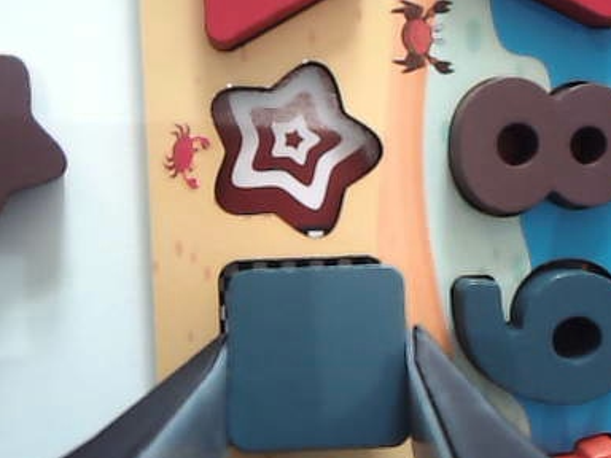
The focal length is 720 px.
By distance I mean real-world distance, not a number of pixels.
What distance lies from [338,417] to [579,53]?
8.9 cm

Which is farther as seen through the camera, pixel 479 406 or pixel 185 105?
pixel 185 105

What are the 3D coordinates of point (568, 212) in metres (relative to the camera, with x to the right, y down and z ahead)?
(0.056, -0.004, 0.150)

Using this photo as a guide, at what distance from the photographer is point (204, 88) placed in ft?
0.473

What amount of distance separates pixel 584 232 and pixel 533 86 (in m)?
0.034

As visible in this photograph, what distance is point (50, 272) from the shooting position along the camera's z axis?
0.145 meters

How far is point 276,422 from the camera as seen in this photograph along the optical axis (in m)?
0.125

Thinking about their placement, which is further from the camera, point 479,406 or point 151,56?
point 151,56

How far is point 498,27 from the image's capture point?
0.146 meters

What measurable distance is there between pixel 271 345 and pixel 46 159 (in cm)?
5.3

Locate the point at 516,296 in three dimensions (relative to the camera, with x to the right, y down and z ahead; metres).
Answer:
(0.044, 0.014, 0.150)

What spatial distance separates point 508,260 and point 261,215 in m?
0.053

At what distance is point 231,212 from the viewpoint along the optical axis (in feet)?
0.484

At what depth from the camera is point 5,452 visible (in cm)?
14.6

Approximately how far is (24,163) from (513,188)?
0.092 metres

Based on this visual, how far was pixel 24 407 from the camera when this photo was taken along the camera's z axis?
146 mm

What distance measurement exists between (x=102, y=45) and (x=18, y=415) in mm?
74

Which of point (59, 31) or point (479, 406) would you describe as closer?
point (479, 406)

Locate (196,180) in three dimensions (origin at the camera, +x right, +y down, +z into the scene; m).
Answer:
(-0.022, -0.010, 0.146)

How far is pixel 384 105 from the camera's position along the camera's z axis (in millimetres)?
146

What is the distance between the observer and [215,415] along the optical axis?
4.62 inches
